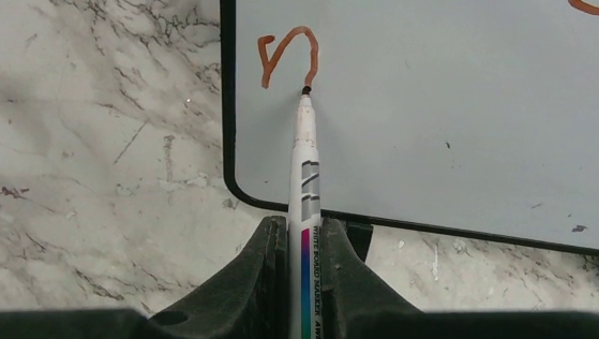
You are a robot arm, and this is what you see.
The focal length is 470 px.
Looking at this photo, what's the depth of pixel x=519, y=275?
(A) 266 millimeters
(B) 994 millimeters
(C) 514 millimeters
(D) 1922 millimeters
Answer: A
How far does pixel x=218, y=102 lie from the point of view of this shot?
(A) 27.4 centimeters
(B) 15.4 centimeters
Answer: A
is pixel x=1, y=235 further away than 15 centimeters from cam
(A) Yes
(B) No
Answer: A
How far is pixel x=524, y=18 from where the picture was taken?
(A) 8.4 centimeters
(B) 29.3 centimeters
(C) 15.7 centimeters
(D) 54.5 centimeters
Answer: C
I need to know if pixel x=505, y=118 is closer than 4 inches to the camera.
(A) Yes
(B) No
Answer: B
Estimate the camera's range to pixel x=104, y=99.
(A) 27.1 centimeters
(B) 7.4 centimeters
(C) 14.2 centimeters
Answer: A
